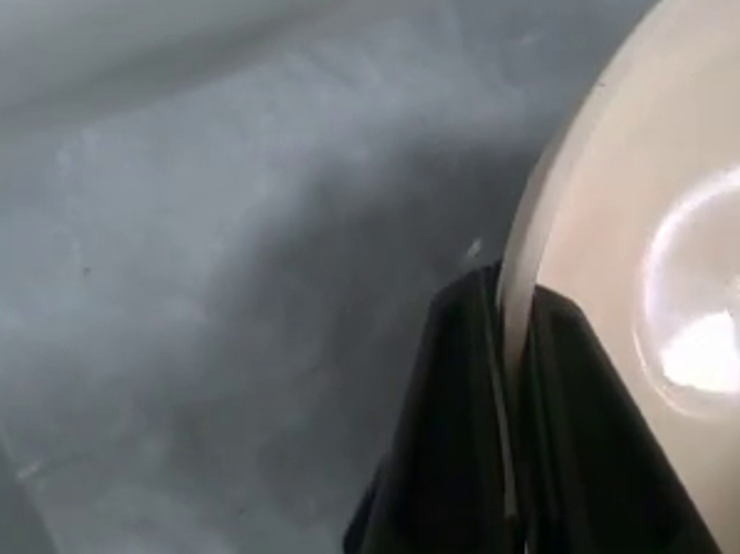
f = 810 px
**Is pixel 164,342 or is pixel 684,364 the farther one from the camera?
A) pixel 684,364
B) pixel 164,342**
B)

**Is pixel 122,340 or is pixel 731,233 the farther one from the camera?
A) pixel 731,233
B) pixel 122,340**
B)

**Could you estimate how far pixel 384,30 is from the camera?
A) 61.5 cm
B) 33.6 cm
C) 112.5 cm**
A)

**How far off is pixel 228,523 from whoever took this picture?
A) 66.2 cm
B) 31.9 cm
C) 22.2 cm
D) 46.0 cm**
A)

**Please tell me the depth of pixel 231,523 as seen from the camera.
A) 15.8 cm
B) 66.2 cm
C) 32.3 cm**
B)

